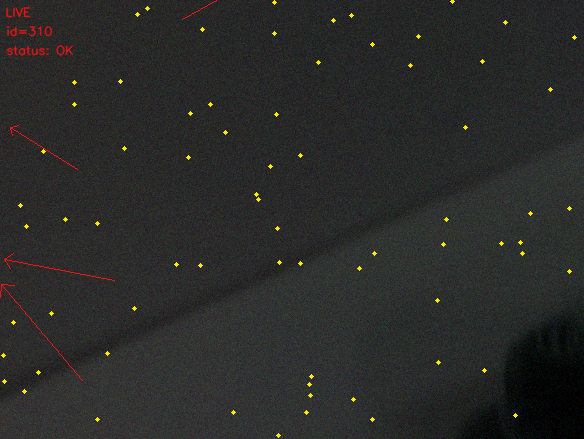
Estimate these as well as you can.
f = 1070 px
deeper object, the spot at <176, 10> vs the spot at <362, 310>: The spot at <362, 310>.
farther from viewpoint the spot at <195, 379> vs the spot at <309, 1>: The spot at <195, 379>.
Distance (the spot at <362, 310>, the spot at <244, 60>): 11.1 centimetres.
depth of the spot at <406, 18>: 26.8 centimetres.
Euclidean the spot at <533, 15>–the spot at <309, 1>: 6.9 centimetres.
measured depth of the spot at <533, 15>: 28.4 centimetres.
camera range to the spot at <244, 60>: 26.2 centimetres.
